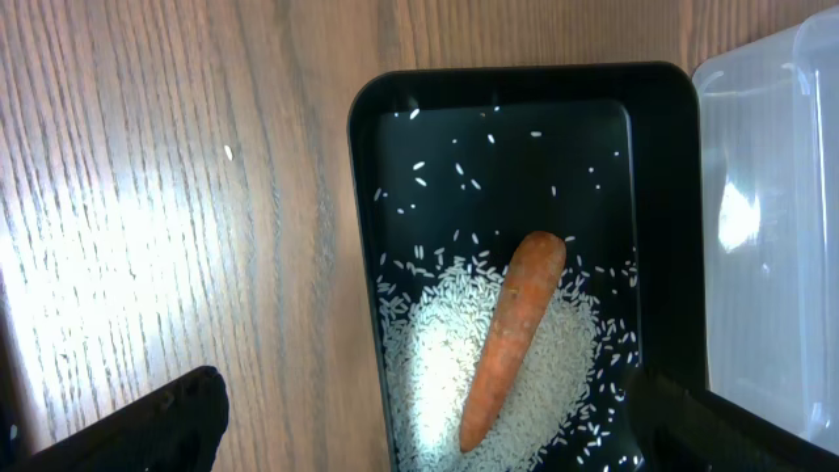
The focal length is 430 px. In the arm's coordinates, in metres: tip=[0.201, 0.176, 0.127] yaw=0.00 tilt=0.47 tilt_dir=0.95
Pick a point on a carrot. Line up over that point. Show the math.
Carrot: at (538, 262)
Going straight down, the gripper lands at: (346, 278)
Gap right in the image ≈ 0.095 m
Gap up in the image ≈ 0.011 m
Image right, in the arm's axes = (cos(yaw), sin(yaw)) = (cos(0.00), sin(0.00)) = (1.000, 0.000)
Image up, in the arm's axes = (-sin(yaw), cos(yaw)) = (0.000, 1.000)
Move = gap right * image right + gap up * image up = 0.095 * (1.000, 0.000) + 0.011 * (0.000, 1.000) = (0.095, 0.011) m
Goal = tip + move = (0.201, 0.176) + (0.095, 0.011) = (0.296, 0.187) m
Distance to move = sqrt(0.095^2 + 0.011^2) = 0.096 m
Lined up before the move (within 0.02 m)? 0.096 >= 0.02, so no
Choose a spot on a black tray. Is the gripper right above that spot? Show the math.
Black tray: at (612, 113)
Going straight down, the gripper lands at: (346, 278)
Gap right in the image ≈ 0.158 m
Gap up in the image ≈ 0.096 m
Image right, in the arm's axes = (cos(yaw), sin(yaw)) = (cos(0.00), sin(0.00)) = (1.000, 0.000)
Image up, in the arm's axes = (-sin(yaw), cos(yaw)) = (0.000, 1.000)
Move = gap right * image right + gap up * image up = 0.158 * (1.000, 0.000) + 0.096 * (0.000, 1.000) = (0.158, 0.096) m
Goal = tip + move = (0.201, 0.176) + (0.158, 0.096) = (0.359, 0.272) m
Distance to move = sqrt(0.158^2 + 0.096^2) = 0.185 m
Lined up (within 0.02 m)? 0.185 >= 0.02, so no
